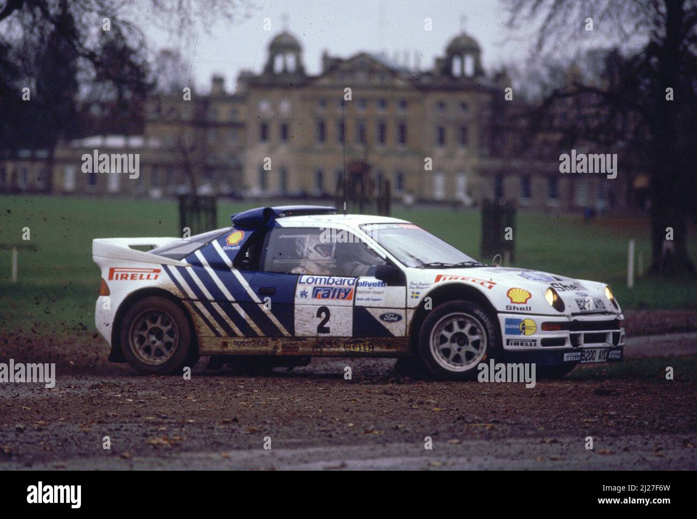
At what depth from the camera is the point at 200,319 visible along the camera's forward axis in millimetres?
11523

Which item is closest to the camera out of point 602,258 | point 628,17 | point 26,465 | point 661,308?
point 26,465

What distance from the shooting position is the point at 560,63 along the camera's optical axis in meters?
28.8

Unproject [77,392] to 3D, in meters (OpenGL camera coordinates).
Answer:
(-2.35, -1.15, -10.47)

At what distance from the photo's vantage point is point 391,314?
1097cm

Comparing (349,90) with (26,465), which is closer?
(26,465)

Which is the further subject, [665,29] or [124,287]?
[665,29]

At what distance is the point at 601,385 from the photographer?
10711 millimetres

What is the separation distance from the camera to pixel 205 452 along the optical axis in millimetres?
7461

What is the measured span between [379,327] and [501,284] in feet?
3.86

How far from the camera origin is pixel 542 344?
10.6 meters

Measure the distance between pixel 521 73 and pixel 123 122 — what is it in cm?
1196

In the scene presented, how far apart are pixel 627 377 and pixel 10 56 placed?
13163 mm

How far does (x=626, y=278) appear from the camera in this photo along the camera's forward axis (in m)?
28.9

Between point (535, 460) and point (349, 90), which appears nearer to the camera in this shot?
point (535, 460)

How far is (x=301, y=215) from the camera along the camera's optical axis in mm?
12266

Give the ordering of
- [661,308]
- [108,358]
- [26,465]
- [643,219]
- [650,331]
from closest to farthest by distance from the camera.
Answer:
[26,465], [108,358], [650,331], [661,308], [643,219]

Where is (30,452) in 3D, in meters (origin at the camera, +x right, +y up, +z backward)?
(-1.98, -1.20, -7.53)

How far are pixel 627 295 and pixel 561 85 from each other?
31.0 feet

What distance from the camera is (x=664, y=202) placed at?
95.3 feet

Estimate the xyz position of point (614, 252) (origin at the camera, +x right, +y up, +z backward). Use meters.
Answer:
(9.39, 0.25, -42.59)

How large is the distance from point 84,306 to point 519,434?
1304 centimetres

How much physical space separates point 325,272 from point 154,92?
11.7m
